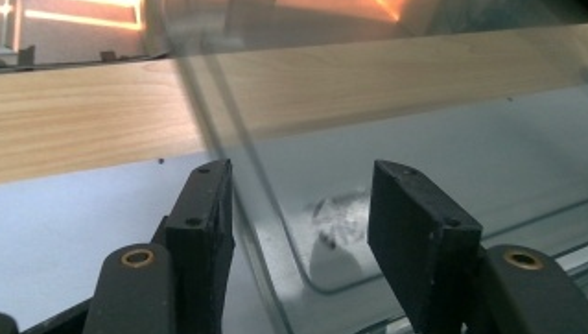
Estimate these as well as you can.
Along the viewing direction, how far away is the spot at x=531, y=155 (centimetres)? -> 21.1 cm.
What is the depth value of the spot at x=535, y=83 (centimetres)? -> 31.2 cm.
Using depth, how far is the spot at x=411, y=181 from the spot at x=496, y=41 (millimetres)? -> 309 mm.
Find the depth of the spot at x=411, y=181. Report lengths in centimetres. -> 9.3 cm.
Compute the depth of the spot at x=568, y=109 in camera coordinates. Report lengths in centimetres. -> 25.0 cm.
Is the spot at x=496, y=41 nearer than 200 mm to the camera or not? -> No.
